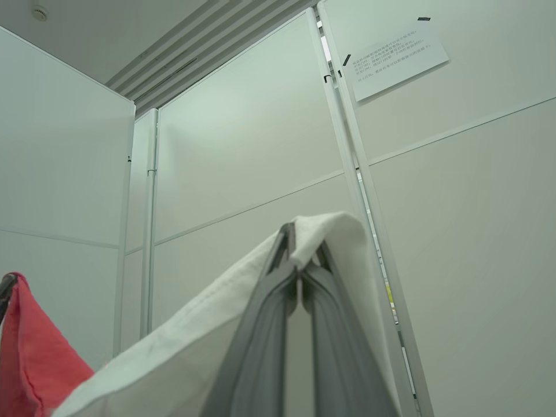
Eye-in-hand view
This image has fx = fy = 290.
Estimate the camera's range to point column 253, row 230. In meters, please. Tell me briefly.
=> Point column 253, row 230 lies at roughly 1.074m from the camera.
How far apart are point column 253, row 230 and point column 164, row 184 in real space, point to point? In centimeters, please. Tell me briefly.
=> The distance separating point column 253, row 230 and point column 164, row 184 is roughly 58.2cm.
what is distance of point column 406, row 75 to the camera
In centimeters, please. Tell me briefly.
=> The z-distance from the camera to point column 406, row 75 is 90.9cm.
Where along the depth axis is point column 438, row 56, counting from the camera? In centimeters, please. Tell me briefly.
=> Measured from the camera, point column 438, row 56 is 86.9cm away.
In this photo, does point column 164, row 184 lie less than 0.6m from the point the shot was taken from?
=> No
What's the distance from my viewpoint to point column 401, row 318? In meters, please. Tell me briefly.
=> Seen from the camera, point column 401, row 318 lies at a depth of 0.715m.
